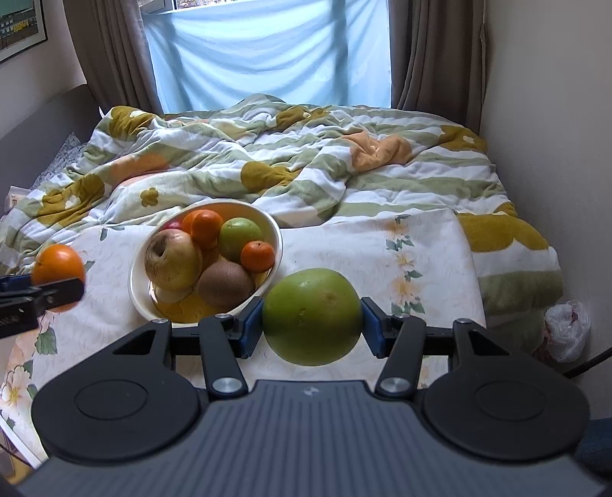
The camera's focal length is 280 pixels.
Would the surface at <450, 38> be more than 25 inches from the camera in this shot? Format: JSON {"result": true}
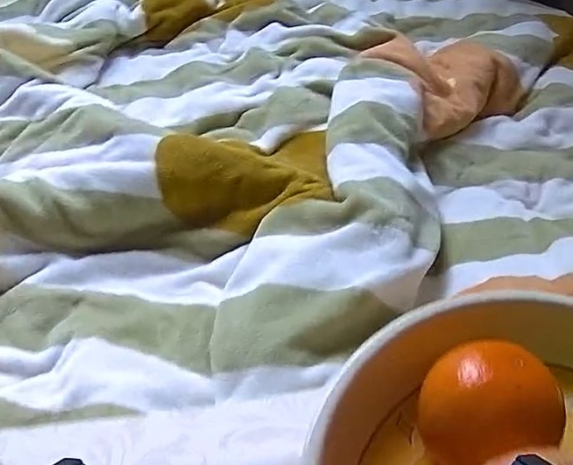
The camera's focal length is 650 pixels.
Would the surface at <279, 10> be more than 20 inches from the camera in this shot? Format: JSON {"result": true}
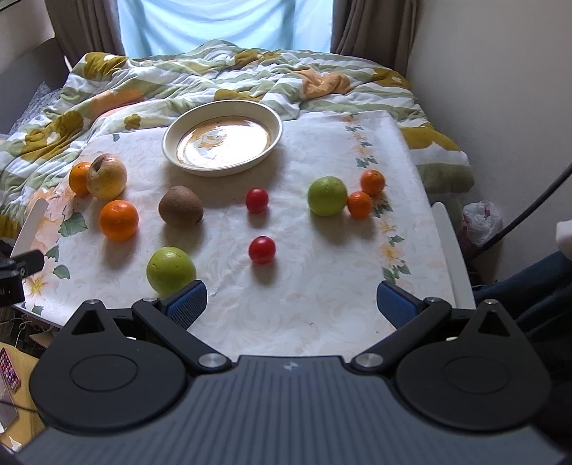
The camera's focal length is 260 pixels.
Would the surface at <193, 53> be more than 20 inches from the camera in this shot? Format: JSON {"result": true}
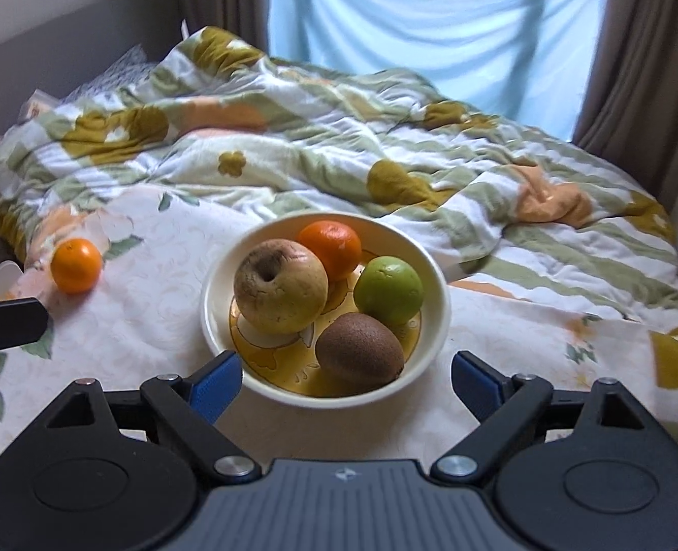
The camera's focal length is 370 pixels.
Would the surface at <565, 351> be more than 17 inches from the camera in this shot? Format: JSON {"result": false}
